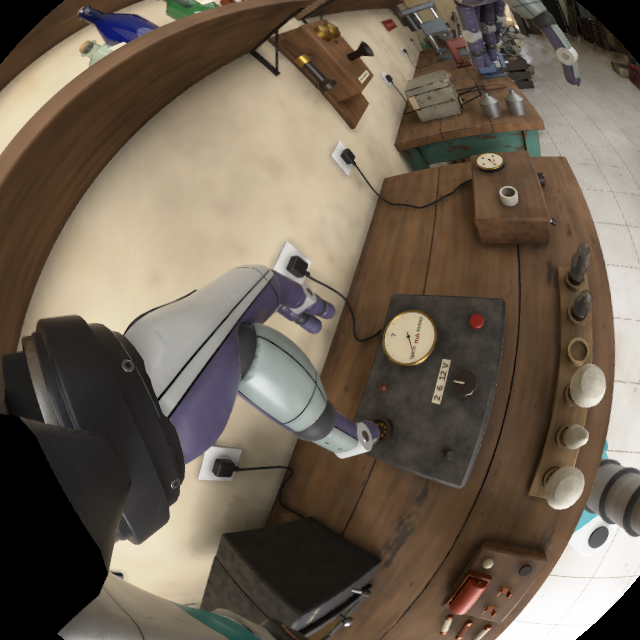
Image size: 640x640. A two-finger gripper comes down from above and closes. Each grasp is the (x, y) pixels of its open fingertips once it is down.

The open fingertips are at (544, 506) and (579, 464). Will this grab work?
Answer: Yes

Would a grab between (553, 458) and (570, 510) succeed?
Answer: Yes

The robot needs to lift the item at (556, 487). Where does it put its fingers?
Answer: [[543, 509], [580, 460]]

